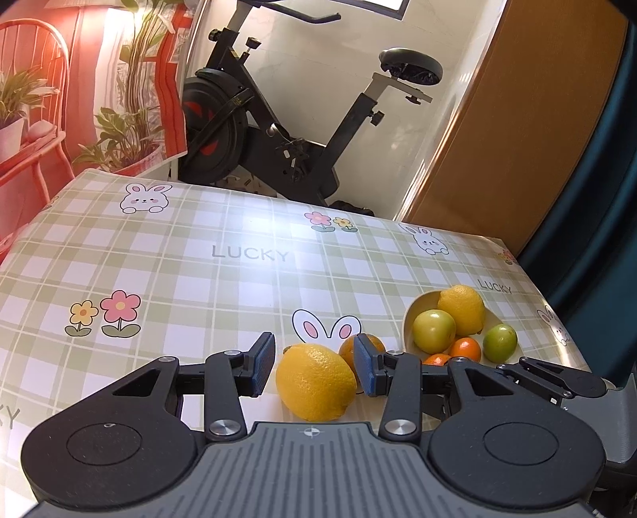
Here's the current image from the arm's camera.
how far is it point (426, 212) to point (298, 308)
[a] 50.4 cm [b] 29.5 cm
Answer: [a]
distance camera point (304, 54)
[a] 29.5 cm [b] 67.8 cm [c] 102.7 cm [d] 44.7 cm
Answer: [c]
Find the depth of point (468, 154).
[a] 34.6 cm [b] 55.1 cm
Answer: [b]
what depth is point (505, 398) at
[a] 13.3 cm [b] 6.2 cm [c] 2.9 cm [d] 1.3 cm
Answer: [b]
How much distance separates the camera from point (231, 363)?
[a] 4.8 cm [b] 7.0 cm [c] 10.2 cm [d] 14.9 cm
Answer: [c]
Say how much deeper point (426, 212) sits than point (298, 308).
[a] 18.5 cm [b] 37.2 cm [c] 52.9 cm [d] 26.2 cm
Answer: [b]
